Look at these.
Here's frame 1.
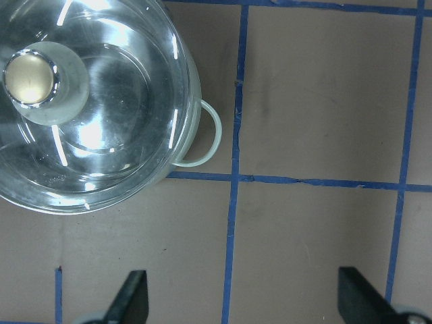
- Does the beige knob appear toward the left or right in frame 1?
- Left
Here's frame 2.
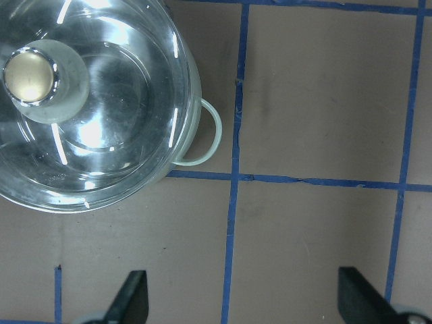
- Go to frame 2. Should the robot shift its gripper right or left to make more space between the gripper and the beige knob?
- Right
